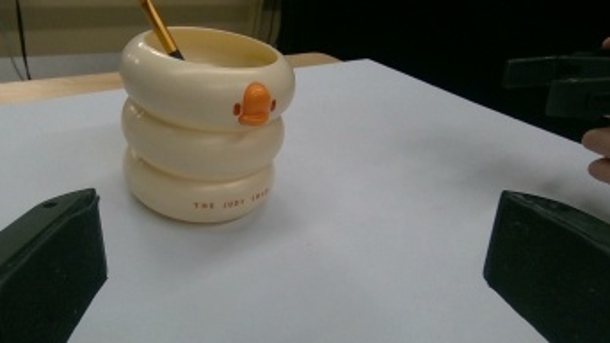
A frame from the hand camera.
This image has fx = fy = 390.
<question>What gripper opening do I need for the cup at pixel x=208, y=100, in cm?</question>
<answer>9.8 centimeters</answer>
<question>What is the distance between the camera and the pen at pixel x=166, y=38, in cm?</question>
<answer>23.1 centimeters</answer>
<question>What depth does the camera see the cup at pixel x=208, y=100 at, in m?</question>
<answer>0.196 meters</answer>
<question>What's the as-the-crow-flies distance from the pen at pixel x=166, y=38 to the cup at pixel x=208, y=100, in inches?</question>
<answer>2.6 inches</answer>
